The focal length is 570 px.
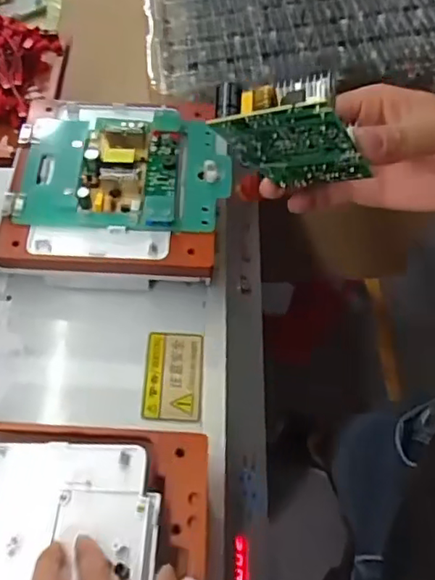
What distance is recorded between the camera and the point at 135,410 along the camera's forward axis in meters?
0.509

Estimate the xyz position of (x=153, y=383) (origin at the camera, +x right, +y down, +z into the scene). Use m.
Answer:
(-0.058, 0.083, 0.519)

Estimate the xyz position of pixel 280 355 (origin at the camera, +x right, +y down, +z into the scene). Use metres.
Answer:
(0.159, 0.165, 1.520)

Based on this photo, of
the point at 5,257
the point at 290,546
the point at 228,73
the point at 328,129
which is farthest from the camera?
the point at 290,546

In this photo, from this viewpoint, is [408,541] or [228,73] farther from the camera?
[228,73]

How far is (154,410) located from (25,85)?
1.418ft

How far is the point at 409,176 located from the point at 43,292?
351 mm

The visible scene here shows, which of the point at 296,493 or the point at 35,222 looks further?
the point at 296,493

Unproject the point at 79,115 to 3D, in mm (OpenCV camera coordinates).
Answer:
(-146, -184, 576)

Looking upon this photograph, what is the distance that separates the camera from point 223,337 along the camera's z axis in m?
0.540

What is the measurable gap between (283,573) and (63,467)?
99.3 cm

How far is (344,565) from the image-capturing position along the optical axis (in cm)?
130.2

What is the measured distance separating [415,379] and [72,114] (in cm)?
114.4

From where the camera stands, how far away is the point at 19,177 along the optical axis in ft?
1.758

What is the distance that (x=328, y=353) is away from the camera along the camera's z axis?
1.445 m

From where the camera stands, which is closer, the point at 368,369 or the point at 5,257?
the point at 5,257

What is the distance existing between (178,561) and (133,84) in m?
1.001

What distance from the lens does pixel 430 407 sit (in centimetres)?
61.1

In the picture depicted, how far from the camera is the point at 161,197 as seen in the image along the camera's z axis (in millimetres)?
513

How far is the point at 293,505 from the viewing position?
1325mm

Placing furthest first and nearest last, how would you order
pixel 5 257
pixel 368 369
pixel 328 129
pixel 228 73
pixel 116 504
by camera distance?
1. pixel 368 369
2. pixel 228 73
3. pixel 5 257
4. pixel 116 504
5. pixel 328 129

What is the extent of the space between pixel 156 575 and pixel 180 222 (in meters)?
0.274

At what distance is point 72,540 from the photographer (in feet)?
1.249
